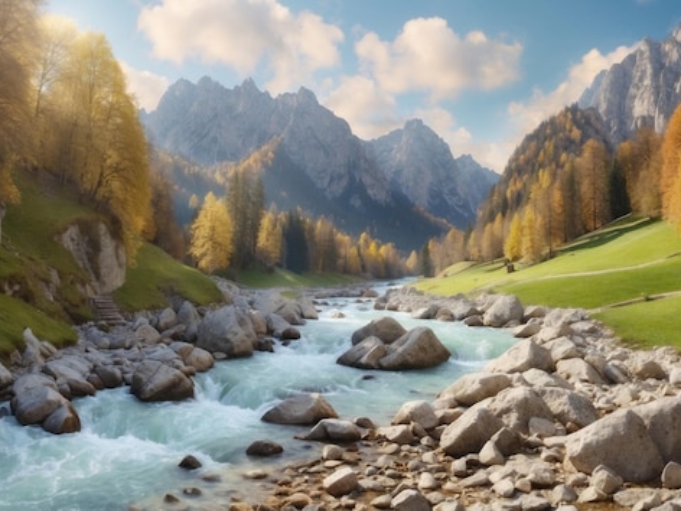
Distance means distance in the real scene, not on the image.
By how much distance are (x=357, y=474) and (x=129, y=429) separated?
30.8ft

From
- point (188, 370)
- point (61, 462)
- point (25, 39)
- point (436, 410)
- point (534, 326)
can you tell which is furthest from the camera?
point (534, 326)

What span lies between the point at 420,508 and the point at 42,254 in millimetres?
35785

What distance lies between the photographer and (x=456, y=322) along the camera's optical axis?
176 feet

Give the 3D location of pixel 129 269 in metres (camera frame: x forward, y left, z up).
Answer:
(51.14, 20.75, -1.35)

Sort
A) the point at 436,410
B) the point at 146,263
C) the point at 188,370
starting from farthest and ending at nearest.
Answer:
the point at 146,263
the point at 188,370
the point at 436,410

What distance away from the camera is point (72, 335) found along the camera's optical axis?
30893mm

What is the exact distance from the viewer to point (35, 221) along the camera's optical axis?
138 ft

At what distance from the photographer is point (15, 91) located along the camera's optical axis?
3596 centimetres

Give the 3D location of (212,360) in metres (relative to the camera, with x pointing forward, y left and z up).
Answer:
(30.76, 7.46, -6.10)

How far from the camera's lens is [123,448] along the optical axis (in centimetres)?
1758

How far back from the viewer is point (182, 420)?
68.1 feet

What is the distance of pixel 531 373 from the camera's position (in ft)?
79.2

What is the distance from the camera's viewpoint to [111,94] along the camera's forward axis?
164 ft

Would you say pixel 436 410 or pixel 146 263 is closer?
pixel 436 410

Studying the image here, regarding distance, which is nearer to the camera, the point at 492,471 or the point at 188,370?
the point at 492,471

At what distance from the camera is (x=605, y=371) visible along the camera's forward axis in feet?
88.1

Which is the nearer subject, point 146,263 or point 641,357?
point 641,357

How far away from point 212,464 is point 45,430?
6.68 metres

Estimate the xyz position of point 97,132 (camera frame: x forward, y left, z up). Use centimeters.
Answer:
(4887, 2290, 1162)

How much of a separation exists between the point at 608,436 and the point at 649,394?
947 centimetres

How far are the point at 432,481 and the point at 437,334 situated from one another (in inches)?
1157

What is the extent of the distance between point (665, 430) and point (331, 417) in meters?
10.9
